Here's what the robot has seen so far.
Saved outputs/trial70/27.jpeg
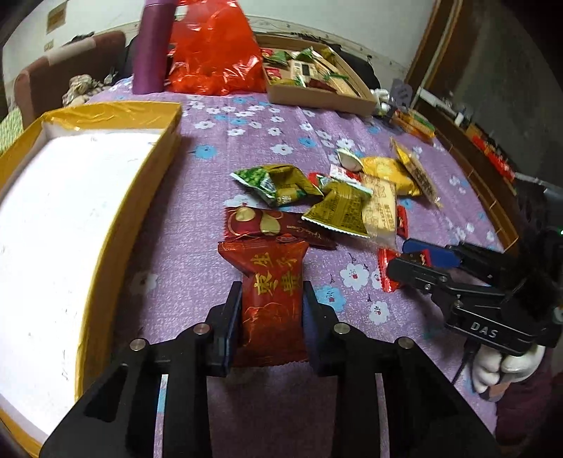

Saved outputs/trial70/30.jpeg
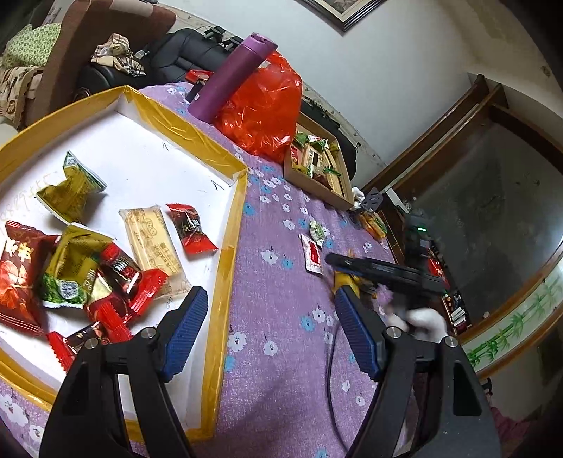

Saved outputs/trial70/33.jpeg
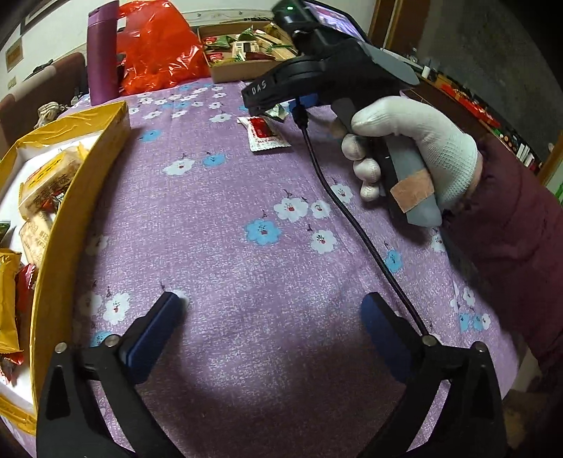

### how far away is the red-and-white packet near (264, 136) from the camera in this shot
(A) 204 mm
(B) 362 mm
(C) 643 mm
(A)

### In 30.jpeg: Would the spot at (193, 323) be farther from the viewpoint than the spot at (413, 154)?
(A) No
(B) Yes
(A)

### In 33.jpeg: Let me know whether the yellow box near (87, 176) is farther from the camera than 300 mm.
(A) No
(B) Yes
(A)

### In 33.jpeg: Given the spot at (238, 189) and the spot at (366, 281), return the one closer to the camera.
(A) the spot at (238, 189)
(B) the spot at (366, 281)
(B)

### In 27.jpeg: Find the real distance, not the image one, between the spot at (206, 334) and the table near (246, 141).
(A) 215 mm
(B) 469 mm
(A)

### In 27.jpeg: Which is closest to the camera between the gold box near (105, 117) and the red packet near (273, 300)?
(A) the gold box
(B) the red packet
(B)

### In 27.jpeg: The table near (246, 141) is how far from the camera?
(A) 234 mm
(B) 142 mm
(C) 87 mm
(A)

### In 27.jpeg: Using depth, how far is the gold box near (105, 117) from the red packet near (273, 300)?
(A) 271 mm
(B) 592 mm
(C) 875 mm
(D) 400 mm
(A)

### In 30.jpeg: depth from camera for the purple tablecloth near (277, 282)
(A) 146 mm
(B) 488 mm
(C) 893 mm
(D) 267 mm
(D)

